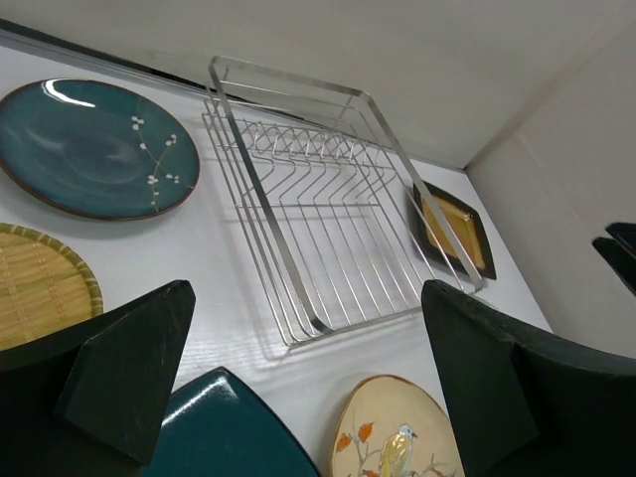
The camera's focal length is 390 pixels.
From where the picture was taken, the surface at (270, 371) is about 43.1 cm away.
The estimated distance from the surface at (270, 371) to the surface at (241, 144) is 26.3 cm.
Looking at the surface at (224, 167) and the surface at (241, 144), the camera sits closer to the surface at (241, 144).
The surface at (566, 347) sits 8.1 cm from the camera.
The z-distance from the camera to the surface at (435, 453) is 47.4 cm.
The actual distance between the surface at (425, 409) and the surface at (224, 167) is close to 43.1 cm.
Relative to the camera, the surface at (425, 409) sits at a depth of 49.7 cm.
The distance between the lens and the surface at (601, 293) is 77.8 cm.
